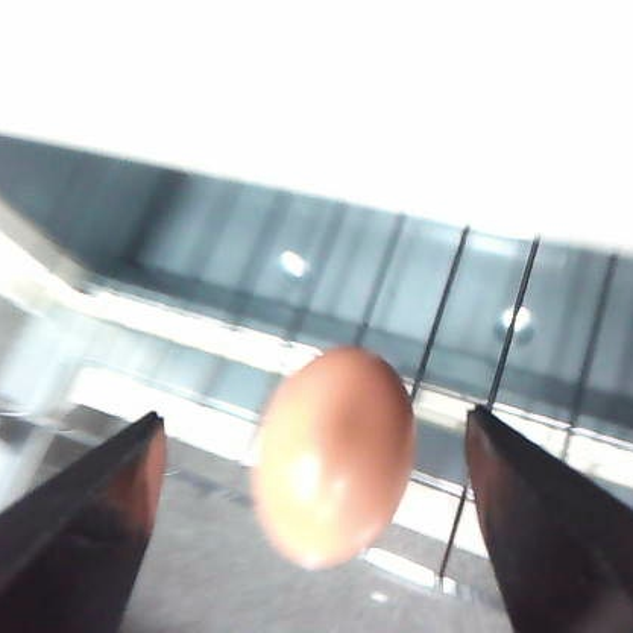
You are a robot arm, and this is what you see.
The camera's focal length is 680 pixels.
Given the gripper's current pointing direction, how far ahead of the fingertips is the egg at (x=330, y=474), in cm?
3.9 cm
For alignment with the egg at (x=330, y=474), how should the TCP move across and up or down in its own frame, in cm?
right: 0.3 cm and down: 4.0 cm
